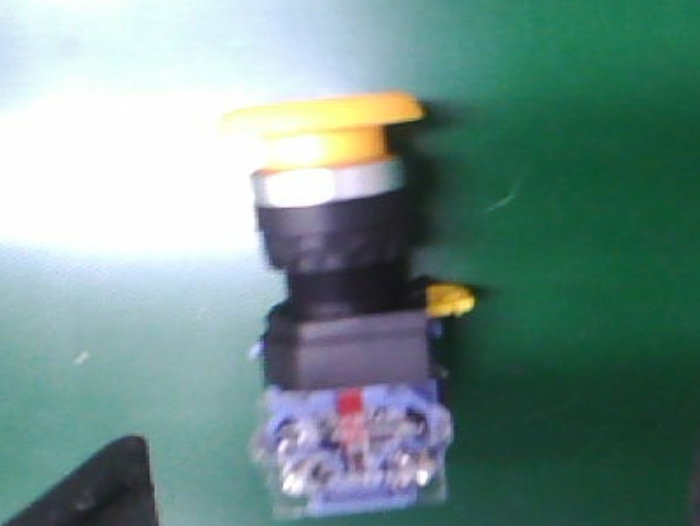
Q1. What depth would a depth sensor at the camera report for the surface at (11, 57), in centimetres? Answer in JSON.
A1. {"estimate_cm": 18.4}

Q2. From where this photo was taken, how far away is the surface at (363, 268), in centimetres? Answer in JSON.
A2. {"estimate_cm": 15.2}

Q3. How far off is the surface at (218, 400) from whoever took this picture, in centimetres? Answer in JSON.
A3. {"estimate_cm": 18.7}

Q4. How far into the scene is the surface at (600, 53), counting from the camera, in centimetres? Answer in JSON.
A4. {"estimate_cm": 17.0}

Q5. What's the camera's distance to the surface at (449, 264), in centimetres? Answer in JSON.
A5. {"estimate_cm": 17.8}

